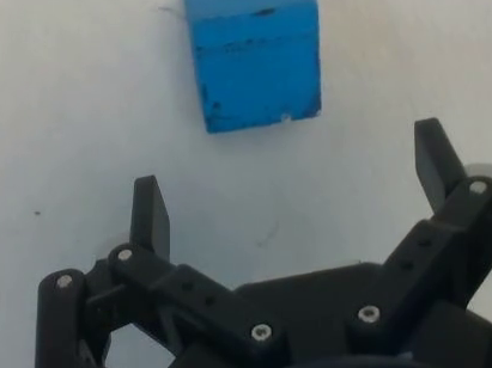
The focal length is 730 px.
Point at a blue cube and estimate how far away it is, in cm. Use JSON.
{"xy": [253, 48], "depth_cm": 28.9}
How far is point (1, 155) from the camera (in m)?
0.362
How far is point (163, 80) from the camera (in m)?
0.346
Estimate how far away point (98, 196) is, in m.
0.378
